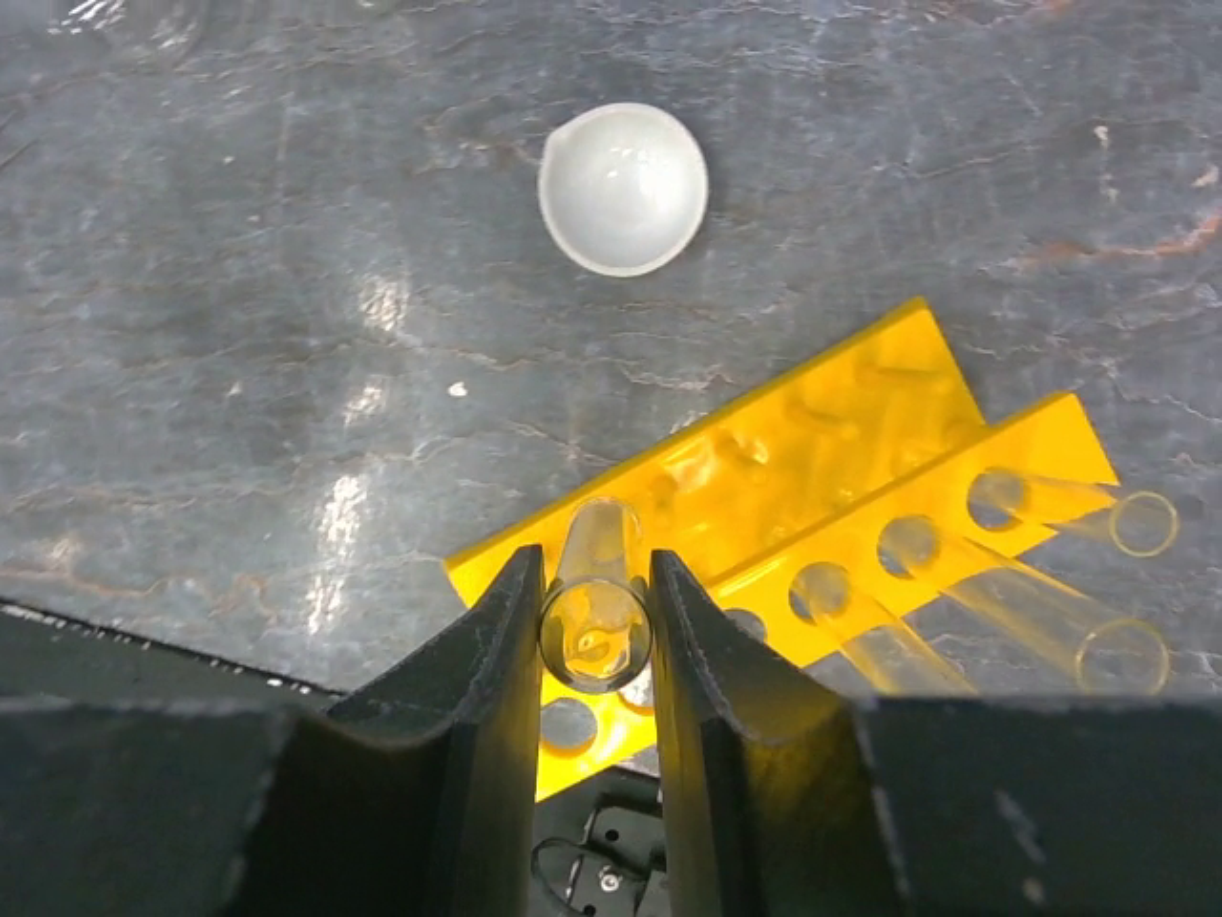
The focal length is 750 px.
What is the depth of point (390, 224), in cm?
31.5
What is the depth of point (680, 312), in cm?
31.7
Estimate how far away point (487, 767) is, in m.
0.069
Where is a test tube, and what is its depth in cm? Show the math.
Location: (596, 639)
Edges: (547, 596), (642, 596)
Apparent size = 642 − 547 = 95 px
Physical size ≈ 1.6 cm
Depth = focal length × physical size / apparent size = 750 × 1.6 / 95 = 12.6 cm
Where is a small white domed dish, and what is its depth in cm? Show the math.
Location: (621, 176)
Edges: (623, 104), (623, 276)
Apparent size = 276 − 104 = 172 px
Physical size ≈ 6.5 cm
Depth = focal length × physical size / apparent size = 750 × 6.5 / 172 = 28.3 cm
